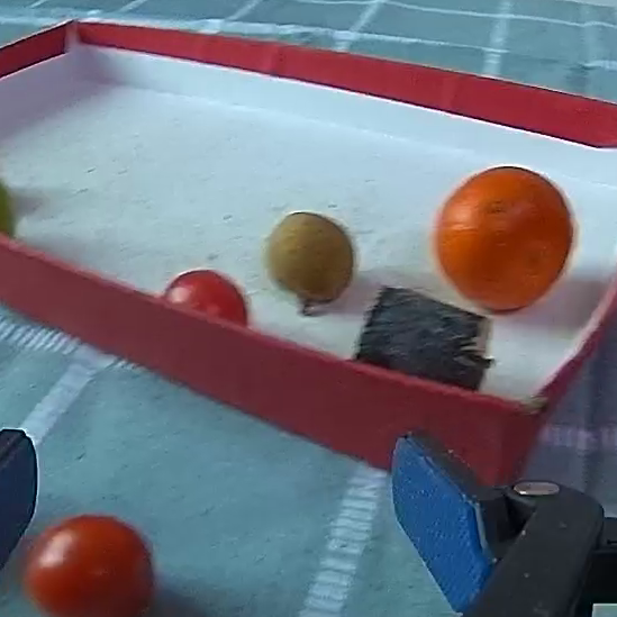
If a cord tied at the lens exactly reached the small red tomato located at x=90, y=574, would it be too short for the yellow-green fruit located at x=309, y=254?
yes
To widen the gap between the yellow-green fruit located at x=309, y=254 and the small red tomato located at x=90, y=574, which way in the picture should the yellow-green fruit located at x=309, y=254 be slid, right or left?
right
Moving the small red tomato located at x=90, y=574 and the yellow-green fruit located at x=309, y=254 only sideways so that one eclipses the other as seen from the camera, which does the eclipsing, the yellow-green fruit located at x=309, y=254 or the small red tomato located at x=90, y=574?
the small red tomato
Viewing this photo on a small screen that starts at the top and scrolls down, which of the small red tomato located at x=90, y=574 or the yellow-green fruit located at x=309, y=254 comes into view last?
the small red tomato
